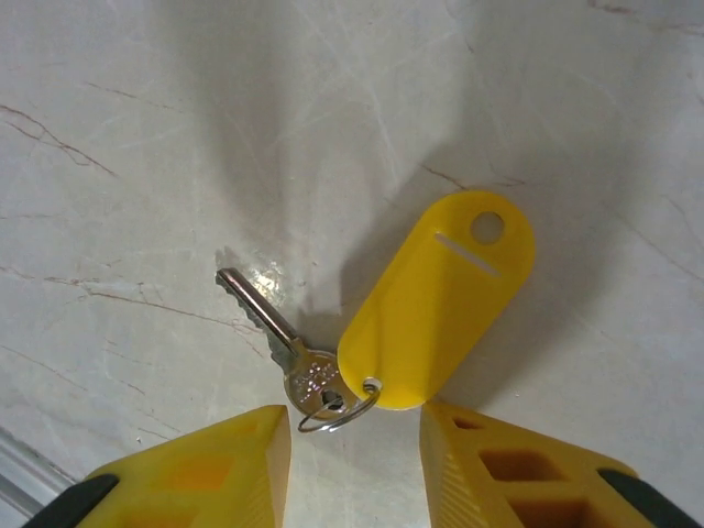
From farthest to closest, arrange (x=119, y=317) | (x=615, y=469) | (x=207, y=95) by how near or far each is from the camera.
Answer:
(x=119, y=317) → (x=207, y=95) → (x=615, y=469)

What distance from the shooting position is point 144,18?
0.277ft

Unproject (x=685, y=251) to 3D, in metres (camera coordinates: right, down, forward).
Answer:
(0.057, -0.002, 0.073)

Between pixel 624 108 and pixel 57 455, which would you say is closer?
pixel 624 108

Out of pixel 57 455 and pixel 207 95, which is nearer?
pixel 207 95

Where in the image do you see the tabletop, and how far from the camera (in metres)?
[133, 133], 0.092 metres

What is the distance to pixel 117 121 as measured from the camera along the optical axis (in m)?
0.092

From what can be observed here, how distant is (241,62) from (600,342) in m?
0.086

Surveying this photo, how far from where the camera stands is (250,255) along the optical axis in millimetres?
93

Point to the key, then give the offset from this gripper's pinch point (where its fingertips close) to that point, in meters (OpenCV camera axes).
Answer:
(276, 330), offset (-0.017, -0.021, 0.002)

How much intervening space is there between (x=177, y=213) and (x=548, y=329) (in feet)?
0.262

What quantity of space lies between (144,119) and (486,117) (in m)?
0.069

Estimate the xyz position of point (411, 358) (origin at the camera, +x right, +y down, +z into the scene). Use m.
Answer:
(0.012, 0.018, 0.082)

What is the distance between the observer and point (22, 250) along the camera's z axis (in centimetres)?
10.8

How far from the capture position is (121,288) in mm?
104

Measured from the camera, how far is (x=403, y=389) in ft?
0.277

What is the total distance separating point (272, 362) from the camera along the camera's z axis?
0.325 feet

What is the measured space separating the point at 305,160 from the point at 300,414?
0.058m

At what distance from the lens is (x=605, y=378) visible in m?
0.082
